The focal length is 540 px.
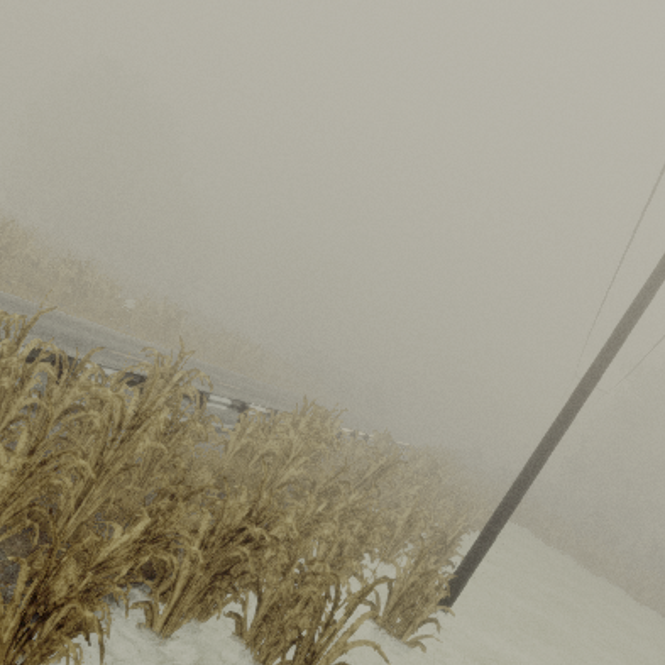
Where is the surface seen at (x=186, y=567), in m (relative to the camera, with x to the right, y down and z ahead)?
(-1.38, 2.22, 4.73)

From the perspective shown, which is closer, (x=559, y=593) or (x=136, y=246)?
(x=559, y=593)

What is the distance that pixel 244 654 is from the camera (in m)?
5.36

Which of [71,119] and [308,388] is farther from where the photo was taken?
[71,119]

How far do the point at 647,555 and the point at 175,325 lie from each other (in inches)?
1313

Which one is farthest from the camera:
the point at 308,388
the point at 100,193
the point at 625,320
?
the point at 100,193

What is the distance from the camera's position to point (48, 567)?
2.75 m

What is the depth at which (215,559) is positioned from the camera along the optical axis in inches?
190

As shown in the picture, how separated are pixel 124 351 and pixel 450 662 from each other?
11374 millimetres

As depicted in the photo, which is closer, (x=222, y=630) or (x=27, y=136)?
(x=222, y=630)

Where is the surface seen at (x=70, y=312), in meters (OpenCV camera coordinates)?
(-9.15, -0.66, 18.02)

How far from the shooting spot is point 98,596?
11.8ft

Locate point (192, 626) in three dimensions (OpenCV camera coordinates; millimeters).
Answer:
(-1496, 3127, 5274)

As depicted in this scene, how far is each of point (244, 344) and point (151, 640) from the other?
2682 centimetres

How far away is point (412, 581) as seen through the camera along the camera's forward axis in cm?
754

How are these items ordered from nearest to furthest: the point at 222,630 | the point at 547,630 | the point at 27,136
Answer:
the point at 222,630
the point at 547,630
the point at 27,136

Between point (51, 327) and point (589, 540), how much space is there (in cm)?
3152

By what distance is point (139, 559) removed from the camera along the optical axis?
3767 mm

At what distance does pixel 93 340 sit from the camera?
14100mm
